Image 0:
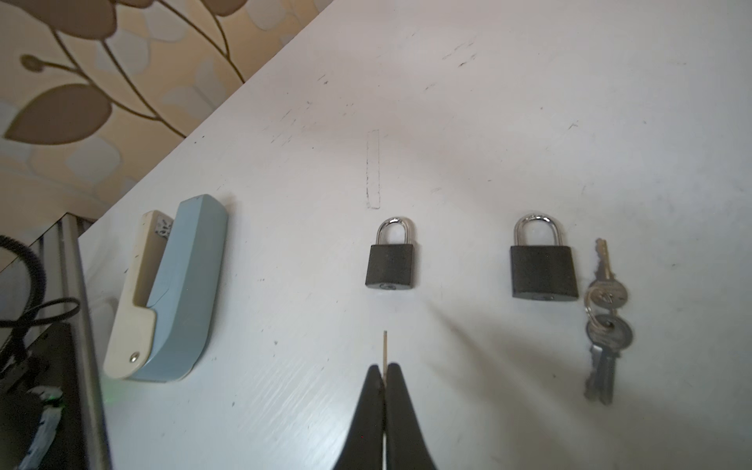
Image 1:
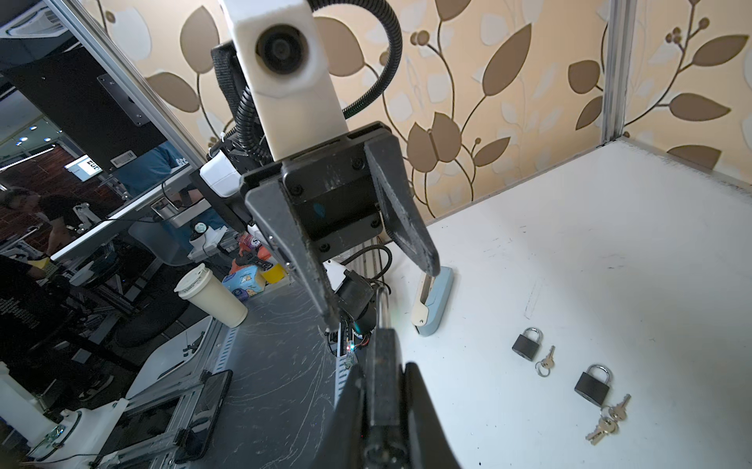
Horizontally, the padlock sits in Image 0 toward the right.
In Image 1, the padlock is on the right.
